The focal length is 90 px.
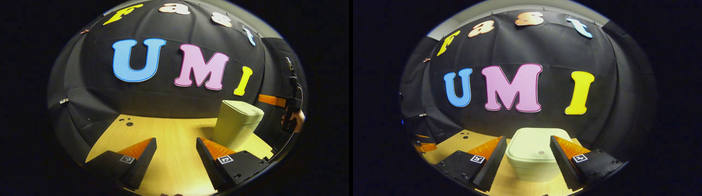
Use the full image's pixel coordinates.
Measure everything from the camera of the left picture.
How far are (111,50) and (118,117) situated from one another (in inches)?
22.98

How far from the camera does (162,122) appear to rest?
63.8cm

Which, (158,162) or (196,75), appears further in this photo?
(196,75)

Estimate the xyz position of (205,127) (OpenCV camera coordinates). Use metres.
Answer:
(0.231, 0.234, 0.610)

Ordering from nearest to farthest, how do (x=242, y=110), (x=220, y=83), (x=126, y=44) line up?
(x=242, y=110) < (x=126, y=44) < (x=220, y=83)

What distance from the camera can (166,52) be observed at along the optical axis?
1.391ft

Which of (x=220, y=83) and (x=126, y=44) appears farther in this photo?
(x=220, y=83)

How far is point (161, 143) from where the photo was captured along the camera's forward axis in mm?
422

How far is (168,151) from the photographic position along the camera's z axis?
368 millimetres

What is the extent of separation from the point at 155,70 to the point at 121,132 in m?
0.49

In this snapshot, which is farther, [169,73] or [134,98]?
[134,98]

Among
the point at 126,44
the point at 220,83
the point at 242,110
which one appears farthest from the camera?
the point at 220,83

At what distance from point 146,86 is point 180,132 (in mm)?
399

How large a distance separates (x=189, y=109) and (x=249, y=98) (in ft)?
2.22

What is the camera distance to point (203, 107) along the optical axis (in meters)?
0.64

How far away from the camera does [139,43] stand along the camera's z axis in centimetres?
37.0

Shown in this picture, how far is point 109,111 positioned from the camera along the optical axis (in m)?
0.57

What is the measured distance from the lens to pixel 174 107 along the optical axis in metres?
0.63

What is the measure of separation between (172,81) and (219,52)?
405 mm

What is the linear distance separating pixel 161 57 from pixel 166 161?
0.61m

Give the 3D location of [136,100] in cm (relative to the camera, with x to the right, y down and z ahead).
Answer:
(-26.8, -0.2, 55.8)

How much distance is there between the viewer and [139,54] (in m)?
0.40

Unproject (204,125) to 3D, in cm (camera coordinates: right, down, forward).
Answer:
(22.6, 22.8, 63.1)
